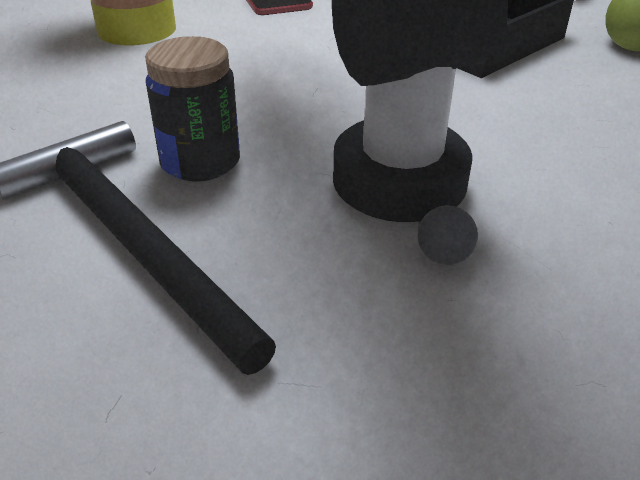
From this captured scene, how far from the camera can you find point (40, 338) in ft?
1.32

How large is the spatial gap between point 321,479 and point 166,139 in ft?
0.94

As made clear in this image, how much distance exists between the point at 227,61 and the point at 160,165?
0.10m

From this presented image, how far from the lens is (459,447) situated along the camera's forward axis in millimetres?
345

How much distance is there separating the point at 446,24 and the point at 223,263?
21.1 centimetres

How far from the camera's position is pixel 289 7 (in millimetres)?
802

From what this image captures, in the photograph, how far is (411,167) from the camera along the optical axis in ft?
1.58

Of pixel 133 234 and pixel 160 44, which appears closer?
pixel 133 234

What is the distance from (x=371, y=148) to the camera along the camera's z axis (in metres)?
0.49

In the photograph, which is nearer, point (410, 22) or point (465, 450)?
point (465, 450)

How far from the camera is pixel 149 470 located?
0.33 m

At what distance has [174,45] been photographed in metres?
0.50

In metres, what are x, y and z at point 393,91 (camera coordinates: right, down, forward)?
(0.049, -0.099, 0.447)

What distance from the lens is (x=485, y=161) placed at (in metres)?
0.56

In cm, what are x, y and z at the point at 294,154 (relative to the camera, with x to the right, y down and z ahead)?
(-2.1, -7.2, 56.1)

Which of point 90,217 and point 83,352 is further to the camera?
point 90,217

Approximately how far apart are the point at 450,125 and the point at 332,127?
106mm
